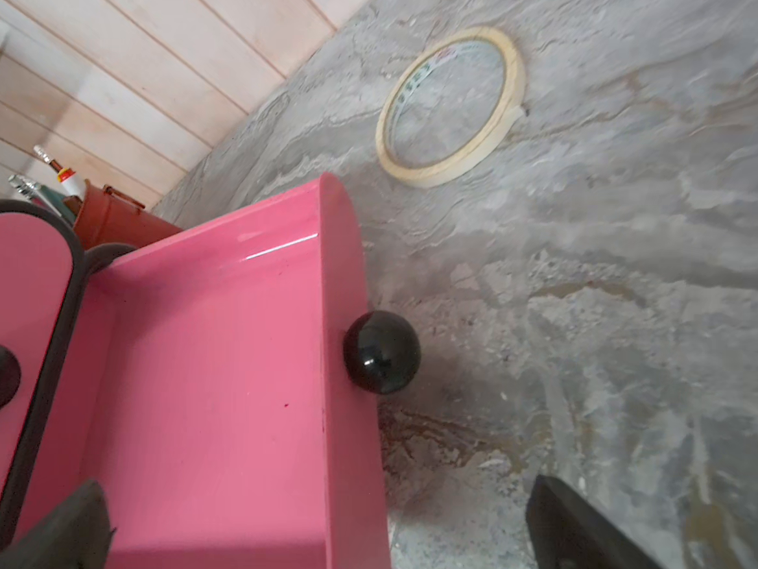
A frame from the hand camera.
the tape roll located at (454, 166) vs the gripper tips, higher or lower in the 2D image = higher
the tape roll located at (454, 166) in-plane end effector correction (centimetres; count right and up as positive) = (7, 2)
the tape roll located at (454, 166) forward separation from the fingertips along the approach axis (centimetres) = 17
